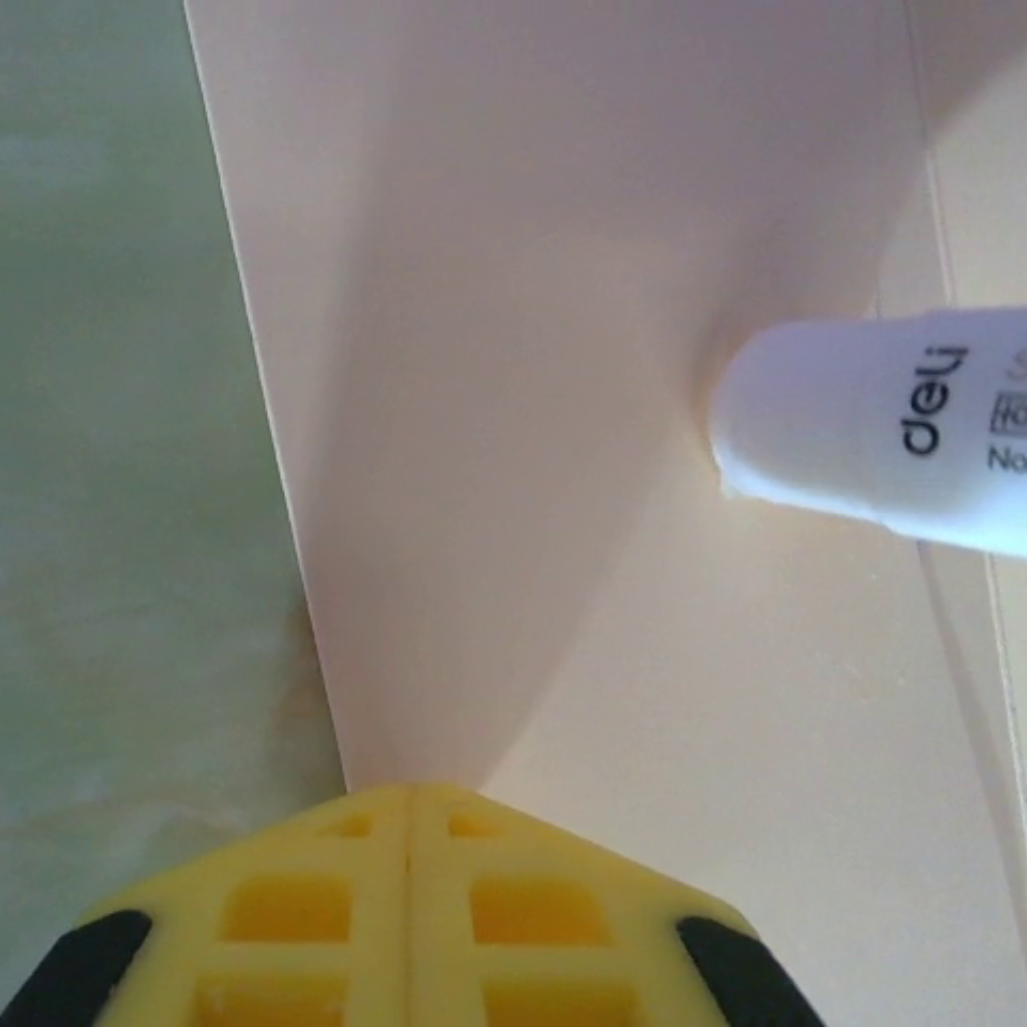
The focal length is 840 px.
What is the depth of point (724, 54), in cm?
11.2
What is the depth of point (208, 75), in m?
0.09
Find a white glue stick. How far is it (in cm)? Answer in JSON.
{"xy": [936, 426], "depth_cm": 8.0}
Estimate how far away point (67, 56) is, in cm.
8.2
